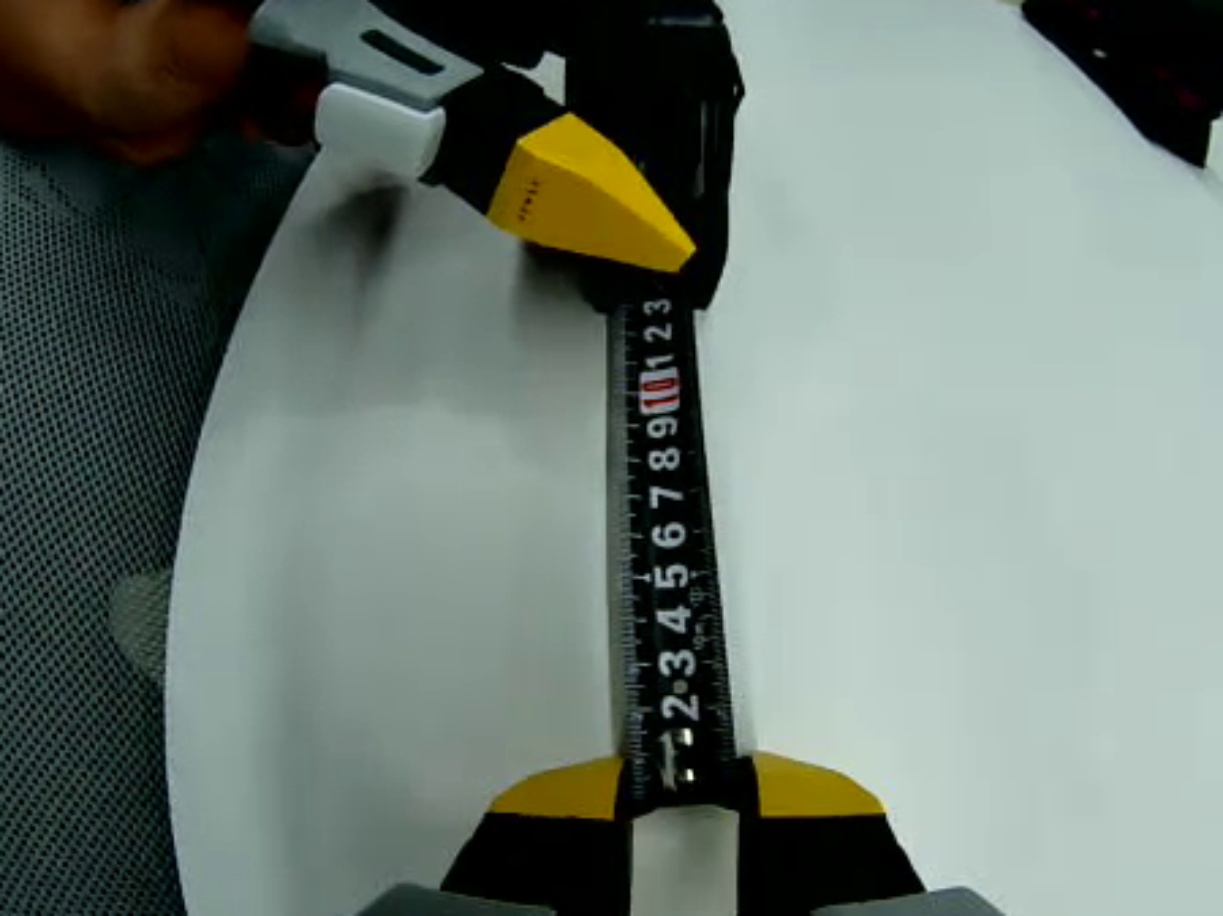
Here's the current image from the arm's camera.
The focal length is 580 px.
Q: How wide should I open the fingers to get around the tape measure at x=675, y=702?
A: 2.2 centimeters
Q: From the camera, how far is the tape measure at x=675, y=702?
A: 10.9 centimeters
